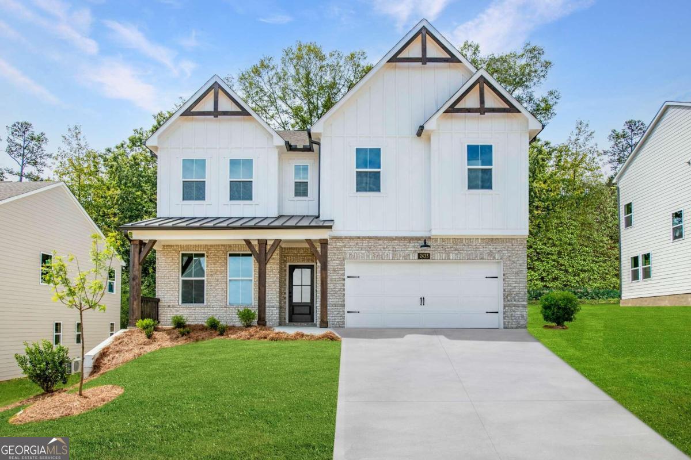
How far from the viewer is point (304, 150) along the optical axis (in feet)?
62.3

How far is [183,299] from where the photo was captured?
61.0ft

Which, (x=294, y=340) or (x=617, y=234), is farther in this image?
(x=617, y=234)

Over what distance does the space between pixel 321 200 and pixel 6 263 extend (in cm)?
1069

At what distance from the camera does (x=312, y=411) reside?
31.3ft

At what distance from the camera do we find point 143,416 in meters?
9.59

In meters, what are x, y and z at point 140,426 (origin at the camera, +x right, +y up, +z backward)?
(-3.10, -2.98, -9.12)

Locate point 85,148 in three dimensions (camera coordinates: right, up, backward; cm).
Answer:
(-1573, 497, -3653)

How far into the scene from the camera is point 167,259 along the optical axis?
1869 cm

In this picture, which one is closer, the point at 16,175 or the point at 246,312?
the point at 246,312

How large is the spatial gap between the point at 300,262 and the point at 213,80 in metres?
6.25

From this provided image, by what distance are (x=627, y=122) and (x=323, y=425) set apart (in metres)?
39.9

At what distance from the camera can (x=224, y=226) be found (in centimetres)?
1689

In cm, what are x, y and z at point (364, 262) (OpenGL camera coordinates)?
(55, -95, -1766)

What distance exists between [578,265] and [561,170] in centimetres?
806

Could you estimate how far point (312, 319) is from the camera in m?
19.0

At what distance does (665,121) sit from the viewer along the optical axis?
914 inches

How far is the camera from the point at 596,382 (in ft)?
37.5

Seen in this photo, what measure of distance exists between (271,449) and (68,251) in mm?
18632

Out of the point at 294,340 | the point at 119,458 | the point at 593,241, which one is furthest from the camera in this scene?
the point at 593,241

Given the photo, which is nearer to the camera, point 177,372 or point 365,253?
point 177,372

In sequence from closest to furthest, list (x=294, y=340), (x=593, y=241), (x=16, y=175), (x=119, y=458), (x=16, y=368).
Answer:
(x=119, y=458), (x=294, y=340), (x=16, y=368), (x=593, y=241), (x=16, y=175)

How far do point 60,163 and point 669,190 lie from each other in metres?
32.3
